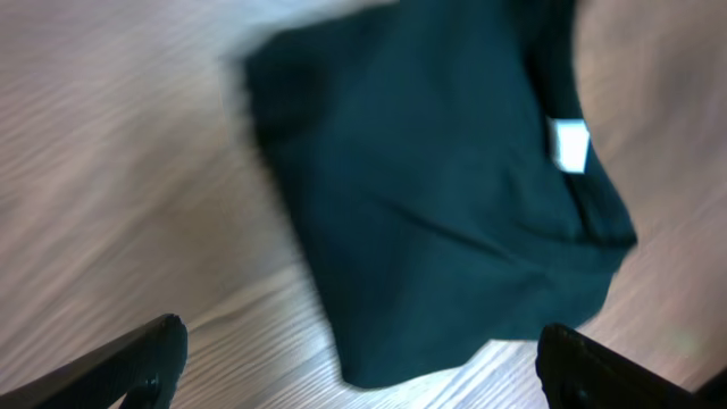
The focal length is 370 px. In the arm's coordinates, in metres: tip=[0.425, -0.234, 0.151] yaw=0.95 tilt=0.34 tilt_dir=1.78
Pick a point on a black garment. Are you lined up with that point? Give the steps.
Black garment: at (466, 243)
Spot straight below the gripper: (308, 208)
Gap right in the picture ~ 0.116 m
Gap up in the picture ~ -0.031 m
Picture right, in the arm's axes = (cos(yaw), sin(yaw)) = (cos(0.95), sin(0.95)) = (0.582, 0.813)
Picture up, in the arm's axes = (-sin(yaw), cos(yaw)) = (-0.813, 0.582)
Move = gap right * picture right + gap up * picture up = 0.116 * (0.582, 0.813) + (-0.031) * (-0.813, 0.582) = (0.093, 0.076) m
Goal = tip + move = (0.425, -0.234) + (0.093, 0.076) = (0.518, -0.158) m
Length of the move = sqrt(0.093**2 + 0.076**2) = 0.120 m
Lined up (within 0.02 m)? 0.120 >= 0.02, so no
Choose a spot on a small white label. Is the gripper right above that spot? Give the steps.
Small white label: at (569, 132)
Spot straight below the gripper: (308, 208)
Gap right in the picture ~ 0.195 m
Gap up in the picture ~ 0.051 m
Picture right, in the arm's axes = (cos(yaw), sin(yaw)) = (cos(0.95), sin(0.95)) = (0.582, 0.813)
Picture up, in the arm's axes = (-sin(yaw), cos(yaw)) = (-0.813, 0.582)
Move = gap right * picture right + gap up * picture up = 0.195 * (0.582, 0.813) + 0.051 * (-0.813, 0.582) = (0.072, 0.188) m
Goal = tip + move = (0.425, -0.234) + (0.072, 0.188) = (0.497, -0.046) m
Length of the move = sqrt(0.072**2 + 0.188**2) = 0.201 m
Lined up (within 0.02 m)? 0.201 >= 0.02, so no
